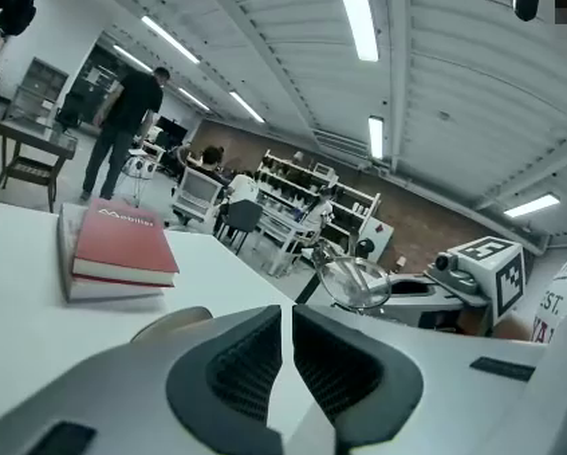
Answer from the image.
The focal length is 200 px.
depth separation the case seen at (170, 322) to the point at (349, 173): 4.02 meters.
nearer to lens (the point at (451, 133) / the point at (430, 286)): The point at (430, 286).
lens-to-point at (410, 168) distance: 3.71 meters.
